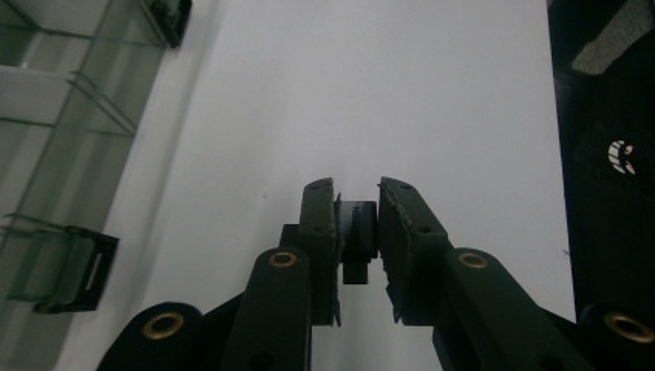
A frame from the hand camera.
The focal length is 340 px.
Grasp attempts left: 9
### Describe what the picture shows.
A black two-fingered gripper reaches over a plain white surface, with clear panels and black fittings on the left and dark fabric on the right.

### I want to know how far the spot at pixel column 218, row 192 is from the camera.
14.4 centimeters.

### distance camera the spot @ column 62, row 155
10.6 centimeters.

### I need to know which is nearer the camera, the spot at pixel column 419, row 45 or the spot @ column 357, row 232.
The spot @ column 357, row 232.

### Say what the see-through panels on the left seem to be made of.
Glass or clear plastic

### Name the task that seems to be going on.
Possibly gripping a small dark object

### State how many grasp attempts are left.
There are 9 grasp attempts left.

### How much more remote from the camera is the spot at pixel column 294, row 98 than the spot at pixel column 79, row 277?
4.9 centimeters.

